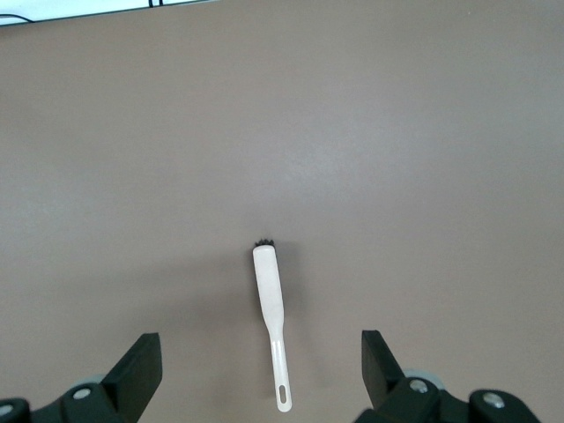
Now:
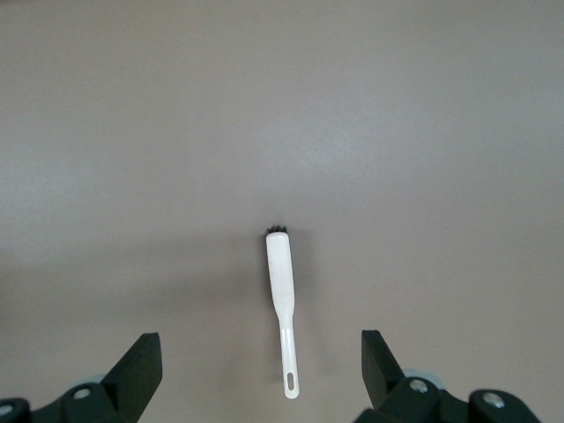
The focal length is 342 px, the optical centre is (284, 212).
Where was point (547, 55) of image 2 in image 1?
[516, 64]
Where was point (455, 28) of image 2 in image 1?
[426, 42]
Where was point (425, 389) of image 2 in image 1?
on the gripper
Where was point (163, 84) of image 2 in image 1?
[149, 107]
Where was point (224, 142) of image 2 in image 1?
[209, 160]
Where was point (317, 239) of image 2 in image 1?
[304, 250]
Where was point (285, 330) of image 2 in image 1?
[276, 342]
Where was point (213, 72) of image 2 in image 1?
[196, 94]
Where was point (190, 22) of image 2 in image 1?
[173, 48]
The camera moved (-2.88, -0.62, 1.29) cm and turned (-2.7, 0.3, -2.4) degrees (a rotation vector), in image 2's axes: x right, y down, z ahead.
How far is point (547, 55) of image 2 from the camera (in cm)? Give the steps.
Same point in image 1: (516, 64)
Lens distortion: small
Without the rotation = (516, 64) rotated by (2.7, -0.3, 2.4) degrees = (525, 55)
Parallax in x = 525 − 547 = -22 px
Pixels from centre = 525 − 284 = 241 px
Depth = (focal length × move right − pixels from centre × move ahead) ÷ parallax = (342 × (-2.88) − 241 × 1.29) ÷ (-22) = (-984.96 − 310.89) ÷ (-22) = -1295.85 ÷ (-22) = 58.9 cm
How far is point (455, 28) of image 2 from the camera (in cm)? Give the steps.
Same point in image 1: (426, 42)
Lens distortion: small
Without the rotation = (426, 42) rotated by (2.7, -0.3, 2.4) degrees = (435, 28)
Parallax in x = 435 − 455 = -20 px
Pixels from centre = 435 − 284 = 151 px
Depth = (focal length × move right − pixels from centre × move ahead) ÷ parallax = (342 × (-2.88) − 151 × 1.29) ÷ (-20) = (-984.96 − 194.79) ÷ (-20) = -1179.75 ÷ (-20) = 59.0 cm
